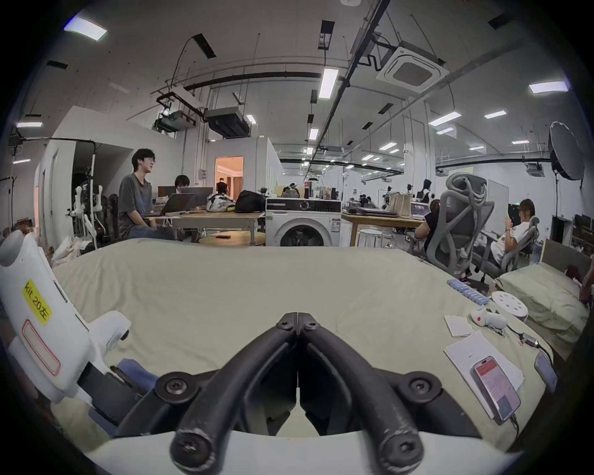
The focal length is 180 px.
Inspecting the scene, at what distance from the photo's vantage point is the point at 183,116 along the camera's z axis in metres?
3.821

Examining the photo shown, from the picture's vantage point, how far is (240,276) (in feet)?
1.961

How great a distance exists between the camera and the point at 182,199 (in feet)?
3.918

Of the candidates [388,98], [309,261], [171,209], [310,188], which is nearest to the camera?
[309,261]

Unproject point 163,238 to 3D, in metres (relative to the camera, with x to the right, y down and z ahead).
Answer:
(-1.206, 0.005, 1.292)

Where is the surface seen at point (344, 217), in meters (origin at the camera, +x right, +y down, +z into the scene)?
(0.371, -0.158, 1.339)

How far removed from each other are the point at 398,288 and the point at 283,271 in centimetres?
42.8

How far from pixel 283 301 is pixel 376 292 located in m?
0.296

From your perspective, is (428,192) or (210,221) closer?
(210,221)

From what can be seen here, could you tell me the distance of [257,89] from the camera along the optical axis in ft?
16.117

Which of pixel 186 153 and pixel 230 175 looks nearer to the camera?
pixel 186 153

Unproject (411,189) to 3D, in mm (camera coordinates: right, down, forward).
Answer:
(3456, -1457, 4462)

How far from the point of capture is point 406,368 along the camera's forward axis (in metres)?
0.218

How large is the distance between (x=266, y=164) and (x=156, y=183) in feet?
12.457

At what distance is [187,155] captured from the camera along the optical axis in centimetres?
488.5

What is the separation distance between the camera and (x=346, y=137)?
25.586 ft

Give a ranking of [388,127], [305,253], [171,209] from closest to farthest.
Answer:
[305,253]
[171,209]
[388,127]

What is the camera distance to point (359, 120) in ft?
23.302

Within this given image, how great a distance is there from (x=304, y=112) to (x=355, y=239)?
26.141 ft

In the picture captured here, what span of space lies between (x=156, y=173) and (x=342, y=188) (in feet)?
24.650

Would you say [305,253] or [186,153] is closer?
[305,253]

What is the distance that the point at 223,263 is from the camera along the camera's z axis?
0.724m

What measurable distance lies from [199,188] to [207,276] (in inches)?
46.87
